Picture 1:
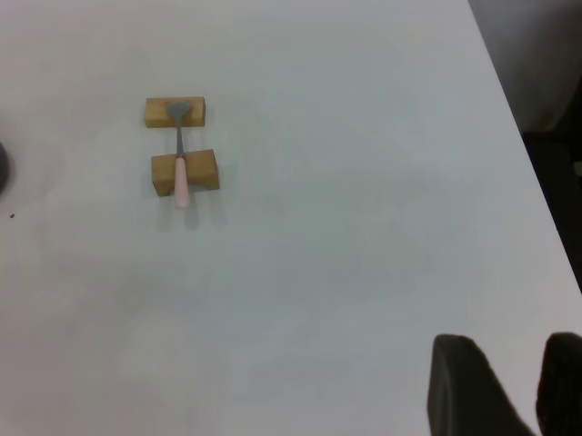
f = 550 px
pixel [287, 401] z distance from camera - 460 mm.
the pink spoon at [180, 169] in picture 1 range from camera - 535 mm.
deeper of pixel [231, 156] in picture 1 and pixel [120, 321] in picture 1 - Pixel [231, 156] in picture 1.
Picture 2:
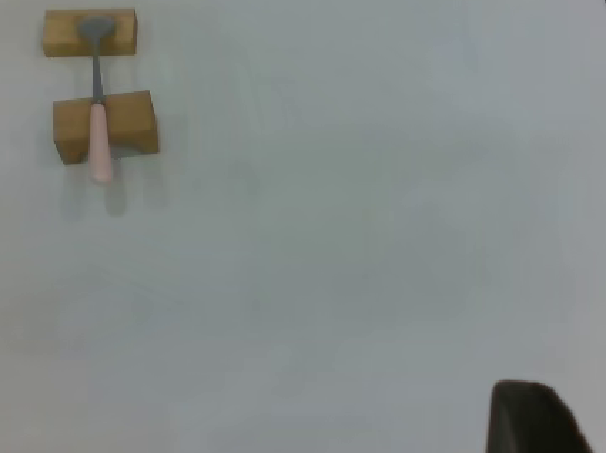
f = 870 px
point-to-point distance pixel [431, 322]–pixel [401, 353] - 27 mm.
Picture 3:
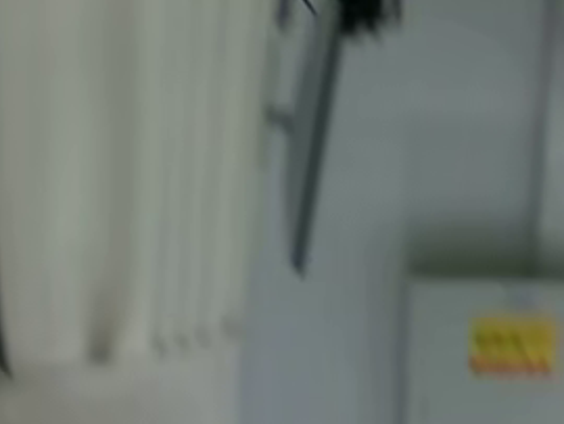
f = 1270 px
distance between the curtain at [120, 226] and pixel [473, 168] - 822 mm.
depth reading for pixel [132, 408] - 854 mm.
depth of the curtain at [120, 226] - 813 mm.
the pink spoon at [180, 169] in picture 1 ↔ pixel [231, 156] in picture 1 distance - 72 mm.
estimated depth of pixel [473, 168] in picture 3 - 1559 mm.
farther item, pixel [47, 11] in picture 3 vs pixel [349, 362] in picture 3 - Pixel [349, 362] in picture 3.
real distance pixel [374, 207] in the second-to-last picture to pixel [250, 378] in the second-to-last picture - 137 mm.
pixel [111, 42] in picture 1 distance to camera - 673 mm.
